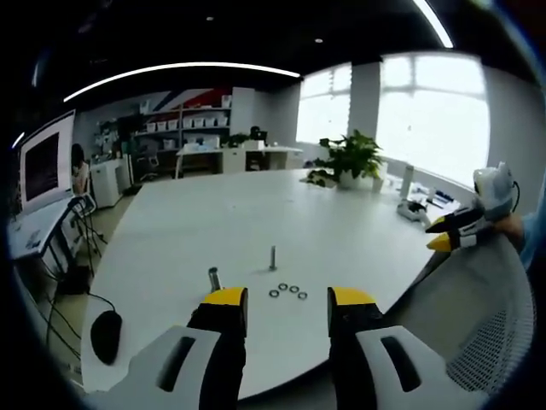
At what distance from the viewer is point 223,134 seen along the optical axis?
4.681 meters

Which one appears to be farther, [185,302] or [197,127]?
[197,127]

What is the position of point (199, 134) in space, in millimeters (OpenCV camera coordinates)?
(-2389, -2056, 4398)

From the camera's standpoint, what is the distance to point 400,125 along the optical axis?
1920 mm

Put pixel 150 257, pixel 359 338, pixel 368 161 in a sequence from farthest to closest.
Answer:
1. pixel 368 161
2. pixel 150 257
3. pixel 359 338

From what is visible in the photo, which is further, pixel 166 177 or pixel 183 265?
pixel 166 177

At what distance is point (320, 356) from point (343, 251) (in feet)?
0.995

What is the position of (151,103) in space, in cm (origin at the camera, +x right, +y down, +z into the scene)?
(-380.4, -297.4, 347.6)

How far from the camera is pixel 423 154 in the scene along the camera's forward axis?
5.648 feet

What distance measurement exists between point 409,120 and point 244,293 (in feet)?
8.825

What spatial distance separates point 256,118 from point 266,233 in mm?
5321

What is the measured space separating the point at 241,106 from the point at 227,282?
17.759 ft

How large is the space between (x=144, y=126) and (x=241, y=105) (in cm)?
297.5

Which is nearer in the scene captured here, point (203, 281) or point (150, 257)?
point (203, 281)

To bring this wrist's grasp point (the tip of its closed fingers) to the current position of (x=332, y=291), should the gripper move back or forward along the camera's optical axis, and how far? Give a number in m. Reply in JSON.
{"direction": "back", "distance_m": 0.023}

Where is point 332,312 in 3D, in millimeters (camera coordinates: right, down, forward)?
(26, 56, 82)

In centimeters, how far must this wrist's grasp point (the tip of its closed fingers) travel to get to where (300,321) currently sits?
20.2

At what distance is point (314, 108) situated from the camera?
3.492 m

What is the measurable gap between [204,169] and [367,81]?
14.049ft

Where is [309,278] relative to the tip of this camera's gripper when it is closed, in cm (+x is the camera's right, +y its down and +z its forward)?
(5.7, 10.1, 24.2)

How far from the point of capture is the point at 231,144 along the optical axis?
3.287 m

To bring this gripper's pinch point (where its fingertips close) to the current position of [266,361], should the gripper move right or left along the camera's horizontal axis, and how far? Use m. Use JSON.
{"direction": "left", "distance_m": 0.022}

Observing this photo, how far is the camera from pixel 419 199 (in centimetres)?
102.3

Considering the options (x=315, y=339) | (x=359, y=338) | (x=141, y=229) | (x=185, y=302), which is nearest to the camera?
(x=359, y=338)

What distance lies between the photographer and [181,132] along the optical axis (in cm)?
411.5

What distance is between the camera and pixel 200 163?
4389 millimetres

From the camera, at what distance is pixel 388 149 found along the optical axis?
2.178m
